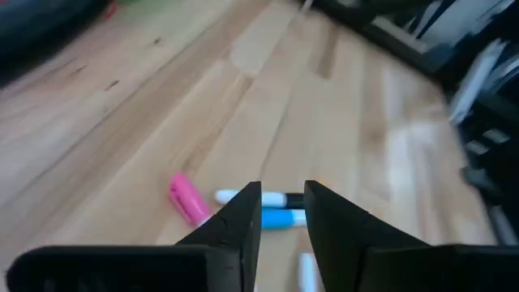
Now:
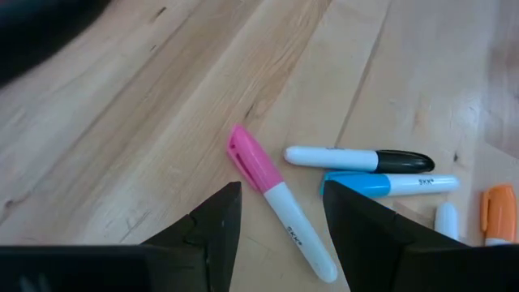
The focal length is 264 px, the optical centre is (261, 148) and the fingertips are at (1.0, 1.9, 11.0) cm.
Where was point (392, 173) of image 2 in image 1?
[296, 209]
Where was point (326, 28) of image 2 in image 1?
[246, 105]
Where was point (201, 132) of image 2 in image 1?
[146, 179]
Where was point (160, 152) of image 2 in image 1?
[110, 194]
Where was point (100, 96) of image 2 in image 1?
[56, 147]
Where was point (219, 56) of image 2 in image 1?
[163, 120]
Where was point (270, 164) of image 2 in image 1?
[203, 203]
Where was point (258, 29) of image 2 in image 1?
[194, 102]
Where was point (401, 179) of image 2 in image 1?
[301, 213]
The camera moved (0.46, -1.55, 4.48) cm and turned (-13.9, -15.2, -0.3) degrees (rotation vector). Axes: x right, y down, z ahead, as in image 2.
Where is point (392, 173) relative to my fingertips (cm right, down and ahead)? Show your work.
Match in image 1: (296, 209)
Lens distortion: small
With the camera's turn undone = (296, 209) rotated by (13.9, 15.2, 0.3) degrees = (370, 146)
Parallax in y = 146 - 173 = -27 px
Pixels from centre = 146 - 148 = -2 px
Depth = (focal length · move down - pixels from centre · move ahead) / parallax = (264 · (-1.55) - (-2) · 4.48) / (-27) = (-409.2 - (-8.96)) / (-27) = -400.24 / (-27) = 14.8 cm
Right of the camera ≈ 7.5 cm
Down from the camera ≈ 1.4 cm
Offset = (right, down, depth) - fingertips = (7.5, 1.4, 14.8) - (1.0, 1.9, 11.0) = (6.5, -0.5, 3.8) cm
Between the fingers? no
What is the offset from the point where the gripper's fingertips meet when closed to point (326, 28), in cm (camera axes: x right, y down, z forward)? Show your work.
Match in image 1: (246, 105)
Lens distortion: small
With the camera's turn undone = (246, 105) rotated by (13.9, 15.2, 0.3) degrees = (319, 33)
Parallax in x = 319 - 326 = -7 px, too small to triangulate
Depth ≈ 19.3 cm
Right of the camera = (x - centre x) · depth / focal length = (326 - 261) · 19.3 / 264 = 4.8 cm
Down from the camera = (y - centre y) · depth / focal length = (28 - 148) · 19.3 / 264 = -8.8 cm
Offset = (right, down, depth) - fingertips = (4.8, -8.8, 19.3) - (1.0, 1.9, 11.0) = (3.8, -10.7, 8.3) cm
Between the fingers? no
